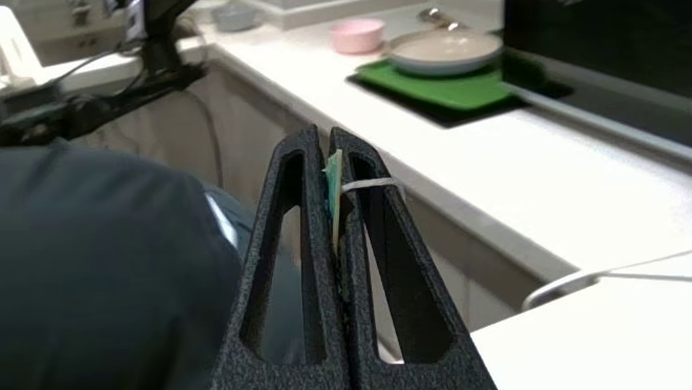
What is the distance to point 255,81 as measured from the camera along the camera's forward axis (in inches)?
51.70

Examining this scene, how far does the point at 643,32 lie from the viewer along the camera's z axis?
78.1 centimetres

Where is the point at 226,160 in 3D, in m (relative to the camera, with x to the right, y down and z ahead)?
(-0.290, -0.082, 1.613)

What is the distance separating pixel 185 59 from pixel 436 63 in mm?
608

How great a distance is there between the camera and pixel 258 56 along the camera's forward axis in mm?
1369

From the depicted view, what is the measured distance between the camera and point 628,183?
786 millimetres

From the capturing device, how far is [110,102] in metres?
1.301

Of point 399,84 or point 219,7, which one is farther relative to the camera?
point 219,7

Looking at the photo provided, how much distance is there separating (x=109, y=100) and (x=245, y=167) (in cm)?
36.8

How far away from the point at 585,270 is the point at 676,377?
0.144 meters

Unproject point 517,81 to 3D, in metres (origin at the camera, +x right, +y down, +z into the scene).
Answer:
(0.229, -0.155, 0.974)

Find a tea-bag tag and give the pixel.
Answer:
[334, 181]

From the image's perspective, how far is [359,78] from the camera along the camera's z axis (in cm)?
118.2

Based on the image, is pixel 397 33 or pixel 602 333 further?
pixel 397 33

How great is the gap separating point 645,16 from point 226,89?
94.4 centimetres

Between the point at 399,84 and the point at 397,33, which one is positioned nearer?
the point at 399,84

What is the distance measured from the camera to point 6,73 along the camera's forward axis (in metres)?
1.186

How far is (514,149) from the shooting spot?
88.6 cm
